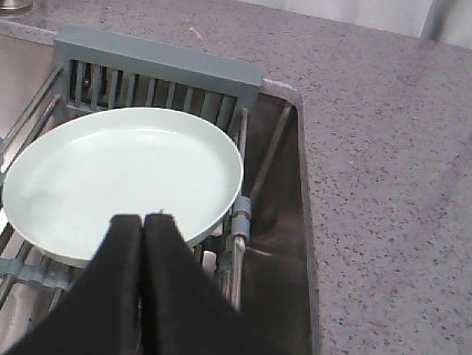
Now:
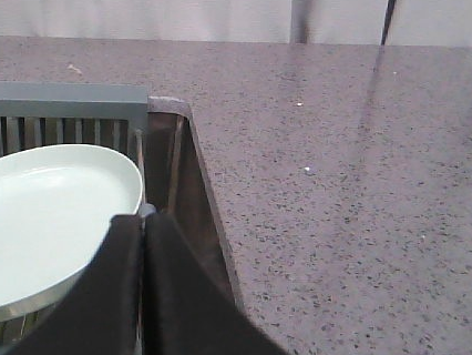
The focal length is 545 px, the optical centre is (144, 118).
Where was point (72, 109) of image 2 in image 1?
[186, 77]
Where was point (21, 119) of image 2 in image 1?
[137, 75]
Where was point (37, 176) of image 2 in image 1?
[144, 134]
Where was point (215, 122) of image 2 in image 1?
[324, 121]
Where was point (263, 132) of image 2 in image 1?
[370, 143]
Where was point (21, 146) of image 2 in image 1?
[133, 100]
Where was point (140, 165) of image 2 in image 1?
[241, 148]
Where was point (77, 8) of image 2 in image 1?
out of view
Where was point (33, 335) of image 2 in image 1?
on the gripper
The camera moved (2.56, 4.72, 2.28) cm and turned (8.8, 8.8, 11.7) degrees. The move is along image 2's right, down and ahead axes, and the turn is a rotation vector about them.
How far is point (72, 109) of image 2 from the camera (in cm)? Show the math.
Same point in image 1: (186, 77)
Lens distortion: small
Without the rotation = (186, 77) rotated by (-8.8, -8.8, -11.7) degrees = (102, 161)
Disparity in y = 161 - 109 = 52 px
Pixels from centre = 161 - 118 = 43 px
Depth = (focal length * move down - pixels from centre * move ahead) / disparity = (545 * 4.72 - 43 * 2.28) / 52 = (2572.4 - 98.04) / 52 = 2474.36 / 52 = 47.6 cm
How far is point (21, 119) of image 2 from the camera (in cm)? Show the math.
Same point in image 1: (137, 75)
Lens distortion: small
Without the rotation = (137, 75) rotated by (-8.8, -8.8, -11.7) degrees = (53, 169)
Disparity in y = 169 - 119 = 50 px
Pixels from centre = 169 - 118 = 51 px
Depth = (focal length * move down - pixels from centre * move ahead) / disparity = (545 * 4.72 - 51 * 2.28) / 50 = (2572.4 - 116.28) / 50 = 2456.12 / 50 = 49.1 cm
